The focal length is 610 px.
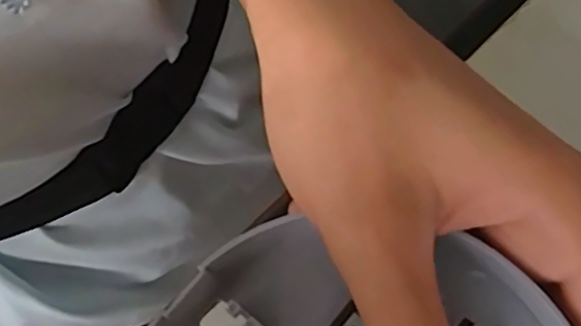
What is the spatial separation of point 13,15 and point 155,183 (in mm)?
137

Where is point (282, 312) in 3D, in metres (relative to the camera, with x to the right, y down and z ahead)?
(-0.002, 0.037, 0.153)

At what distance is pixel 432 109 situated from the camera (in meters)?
0.13

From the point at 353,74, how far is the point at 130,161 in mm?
174

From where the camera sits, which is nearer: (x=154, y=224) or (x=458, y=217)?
(x=458, y=217)

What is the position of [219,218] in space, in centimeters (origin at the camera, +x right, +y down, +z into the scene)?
(-3.9, 3.1, 34.9)

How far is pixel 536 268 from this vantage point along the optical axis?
0.14 metres

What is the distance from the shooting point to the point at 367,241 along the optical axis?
12.7 centimetres

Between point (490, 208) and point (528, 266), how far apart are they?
0.02 metres

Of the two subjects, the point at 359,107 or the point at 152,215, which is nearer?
the point at 359,107

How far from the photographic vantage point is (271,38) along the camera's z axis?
14.6 cm

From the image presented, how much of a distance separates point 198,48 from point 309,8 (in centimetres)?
15.5

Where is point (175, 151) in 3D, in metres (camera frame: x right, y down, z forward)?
(-0.055, -0.005, 0.303)

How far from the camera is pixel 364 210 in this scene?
127 mm

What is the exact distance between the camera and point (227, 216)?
352mm

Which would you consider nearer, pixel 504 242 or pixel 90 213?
pixel 504 242

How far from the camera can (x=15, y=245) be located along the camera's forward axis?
289mm

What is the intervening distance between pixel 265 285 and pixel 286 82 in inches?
2.05

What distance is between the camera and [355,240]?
12.9cm

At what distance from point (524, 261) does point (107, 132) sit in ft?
0.61

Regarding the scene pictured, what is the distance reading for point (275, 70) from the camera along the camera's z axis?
0.470ft
